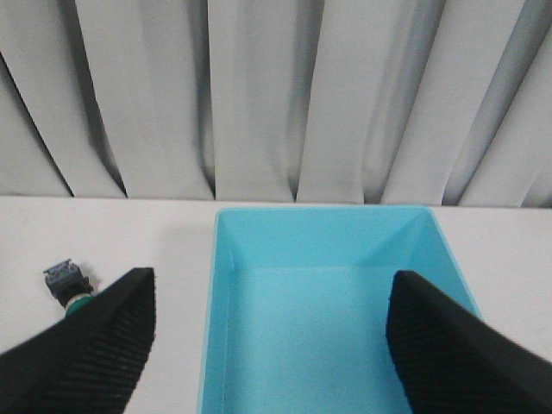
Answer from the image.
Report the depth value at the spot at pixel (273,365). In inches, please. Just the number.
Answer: 17.2
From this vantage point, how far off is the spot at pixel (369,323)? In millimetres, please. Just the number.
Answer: 474
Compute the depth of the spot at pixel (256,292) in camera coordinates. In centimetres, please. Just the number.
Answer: 50.1
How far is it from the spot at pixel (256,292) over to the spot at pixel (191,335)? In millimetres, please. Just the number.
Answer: 86
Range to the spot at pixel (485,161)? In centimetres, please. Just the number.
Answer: 56.7
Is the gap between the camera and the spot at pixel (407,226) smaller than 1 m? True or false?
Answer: True.
